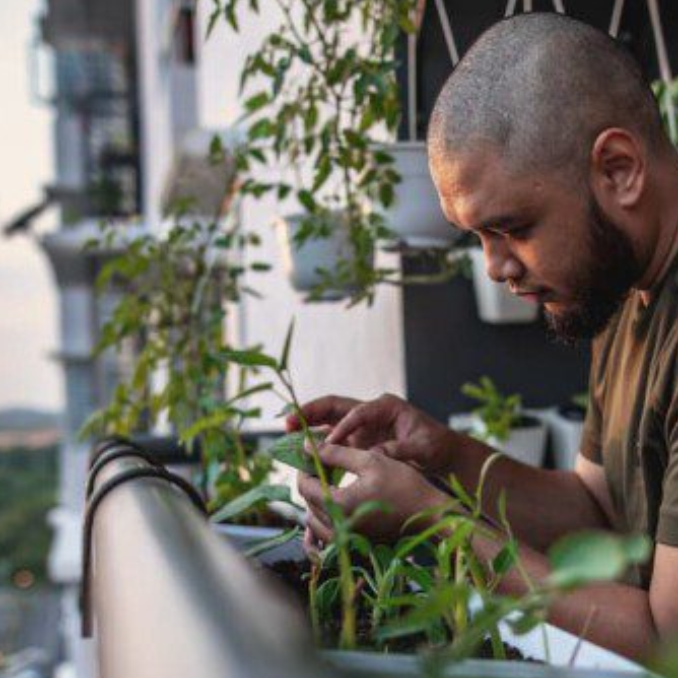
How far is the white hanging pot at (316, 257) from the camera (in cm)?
203.9
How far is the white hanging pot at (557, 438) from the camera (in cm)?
222.5
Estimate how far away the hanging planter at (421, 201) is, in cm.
191.3
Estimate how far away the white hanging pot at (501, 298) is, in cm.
219.1
